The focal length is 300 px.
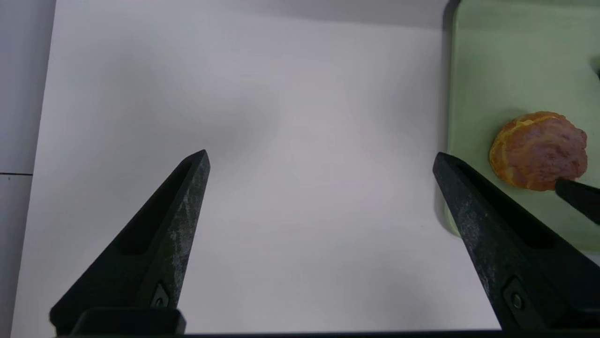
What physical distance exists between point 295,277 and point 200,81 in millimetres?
227

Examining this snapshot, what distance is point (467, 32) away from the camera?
326 millimetres

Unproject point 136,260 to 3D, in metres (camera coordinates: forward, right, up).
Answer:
(0.072, -0.039, -0.021)

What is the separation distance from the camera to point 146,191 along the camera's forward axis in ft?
1.018

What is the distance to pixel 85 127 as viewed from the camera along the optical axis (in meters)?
0.315

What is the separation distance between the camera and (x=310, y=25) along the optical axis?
12.83 inches

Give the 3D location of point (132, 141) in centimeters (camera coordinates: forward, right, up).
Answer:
(31.4, -17.5, 3.1)

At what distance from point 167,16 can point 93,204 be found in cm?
21.5

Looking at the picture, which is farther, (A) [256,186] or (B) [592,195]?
(A) [256,186]

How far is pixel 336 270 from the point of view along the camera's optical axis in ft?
1.004

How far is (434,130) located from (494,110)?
6.9 centimetres

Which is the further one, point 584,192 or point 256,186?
point 256,186

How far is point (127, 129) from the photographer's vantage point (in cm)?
31.5

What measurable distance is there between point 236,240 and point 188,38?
22.1cm

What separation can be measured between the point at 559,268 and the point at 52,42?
1.451 ft

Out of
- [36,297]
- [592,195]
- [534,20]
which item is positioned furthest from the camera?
[534,20]

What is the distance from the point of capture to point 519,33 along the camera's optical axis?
32.6cm

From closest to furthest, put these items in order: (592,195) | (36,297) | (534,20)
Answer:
(592,195) < (36,297) < (534,20)

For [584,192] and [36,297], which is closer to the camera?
[584,192]

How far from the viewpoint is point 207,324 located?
300mm

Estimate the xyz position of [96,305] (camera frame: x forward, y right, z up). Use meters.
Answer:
(0.062, -0.042, -0.028)

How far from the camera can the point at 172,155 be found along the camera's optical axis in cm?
31.3

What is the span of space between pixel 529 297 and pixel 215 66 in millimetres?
322
